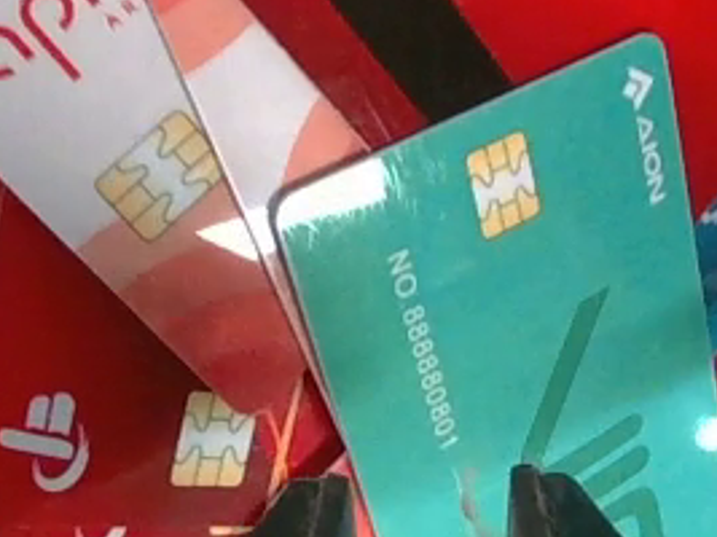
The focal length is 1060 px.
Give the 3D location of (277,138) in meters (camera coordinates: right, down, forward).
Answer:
(-0.008, -0.013, 0.107)

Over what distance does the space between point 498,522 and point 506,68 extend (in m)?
0.058

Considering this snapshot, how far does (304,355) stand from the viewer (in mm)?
119

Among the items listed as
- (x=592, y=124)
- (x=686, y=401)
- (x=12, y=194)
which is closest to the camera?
(x=12, y=194)

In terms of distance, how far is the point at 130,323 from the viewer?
0.369 feet

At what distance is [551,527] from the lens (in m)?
0.082

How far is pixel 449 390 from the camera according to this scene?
0.416 ft

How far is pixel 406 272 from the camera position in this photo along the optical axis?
119mm

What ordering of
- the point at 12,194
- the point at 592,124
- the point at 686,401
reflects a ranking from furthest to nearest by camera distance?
the point at 686,401 → the point at 592,124 → the point at 12,194

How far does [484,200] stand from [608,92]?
2.1 centimetres

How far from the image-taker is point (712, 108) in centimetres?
13.4

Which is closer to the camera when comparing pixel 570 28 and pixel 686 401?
pixel 570 28

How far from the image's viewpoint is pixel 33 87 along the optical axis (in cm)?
9.5

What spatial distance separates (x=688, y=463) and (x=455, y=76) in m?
0.072

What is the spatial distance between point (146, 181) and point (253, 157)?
11 millimetres

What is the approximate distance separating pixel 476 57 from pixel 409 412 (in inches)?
1.64

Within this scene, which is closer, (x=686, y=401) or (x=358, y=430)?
(x=358, y=430)

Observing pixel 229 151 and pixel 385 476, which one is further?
pixel 385 476

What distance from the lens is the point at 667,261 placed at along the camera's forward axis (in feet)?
0.451

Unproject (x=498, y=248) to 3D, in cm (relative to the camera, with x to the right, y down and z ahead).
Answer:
(1.6, -0.2, 12.3)

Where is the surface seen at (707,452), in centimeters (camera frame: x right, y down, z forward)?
(5.1, 2.7, 15.3)

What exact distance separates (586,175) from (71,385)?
6.3cm

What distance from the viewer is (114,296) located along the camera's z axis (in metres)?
0.111
